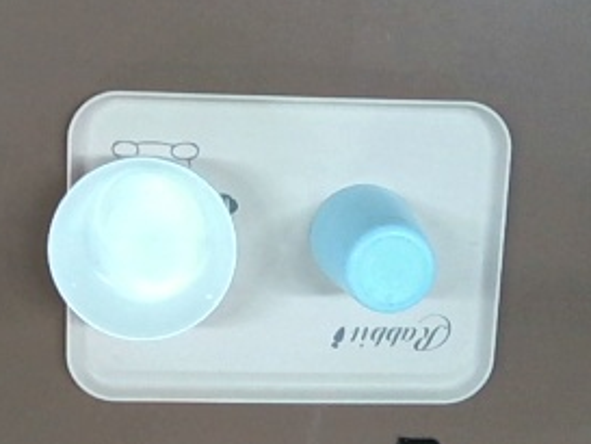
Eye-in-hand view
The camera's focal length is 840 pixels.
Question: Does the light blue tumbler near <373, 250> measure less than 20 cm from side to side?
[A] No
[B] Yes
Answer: [B] Yes

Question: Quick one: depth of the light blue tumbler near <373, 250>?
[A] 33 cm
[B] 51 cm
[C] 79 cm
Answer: [B] 51 cm

